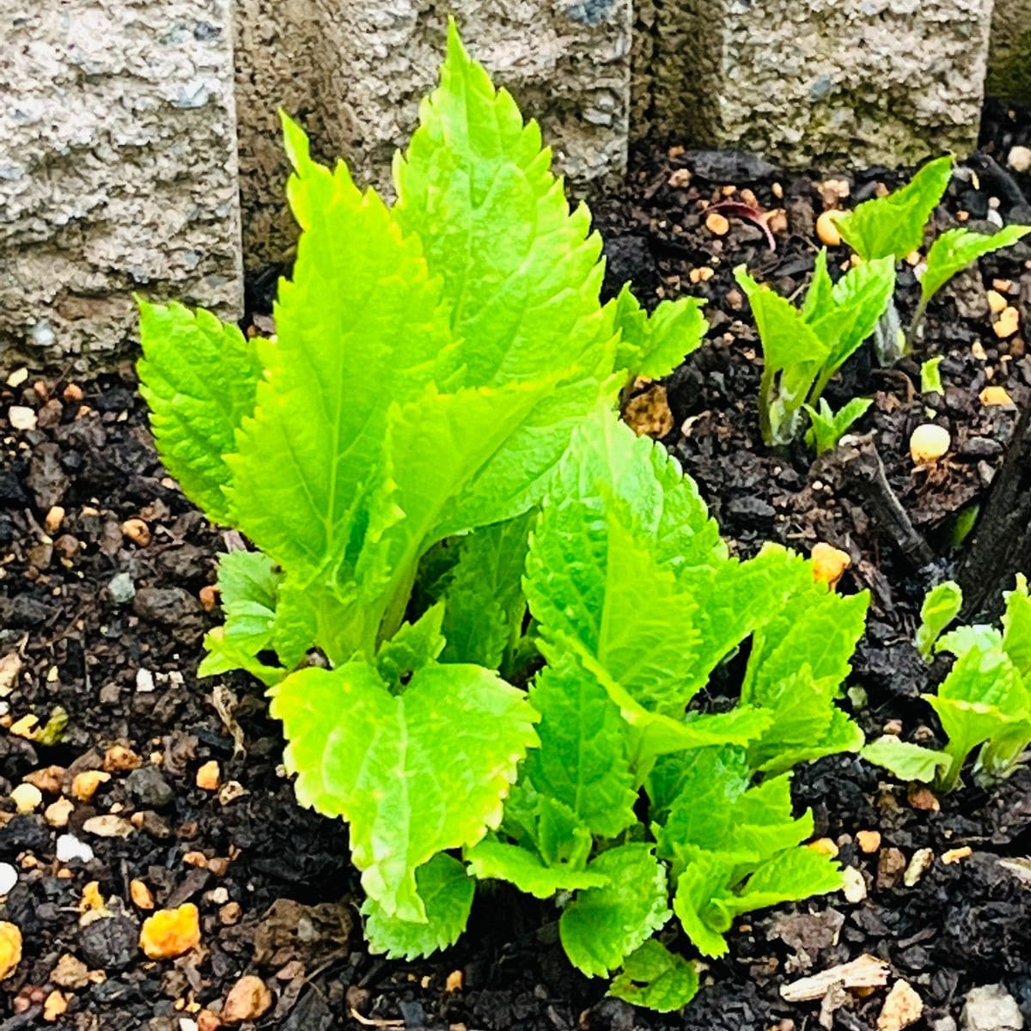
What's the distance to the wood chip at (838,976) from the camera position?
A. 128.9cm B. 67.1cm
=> B.
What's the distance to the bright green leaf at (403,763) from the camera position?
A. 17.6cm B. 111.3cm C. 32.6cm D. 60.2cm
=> D.
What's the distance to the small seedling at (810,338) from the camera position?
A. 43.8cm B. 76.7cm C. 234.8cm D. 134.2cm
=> B.
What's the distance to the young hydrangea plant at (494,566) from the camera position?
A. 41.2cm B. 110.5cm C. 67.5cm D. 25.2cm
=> C.
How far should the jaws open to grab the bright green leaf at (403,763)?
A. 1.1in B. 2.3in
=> B.
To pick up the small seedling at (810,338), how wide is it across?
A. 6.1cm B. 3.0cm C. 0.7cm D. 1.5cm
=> A.
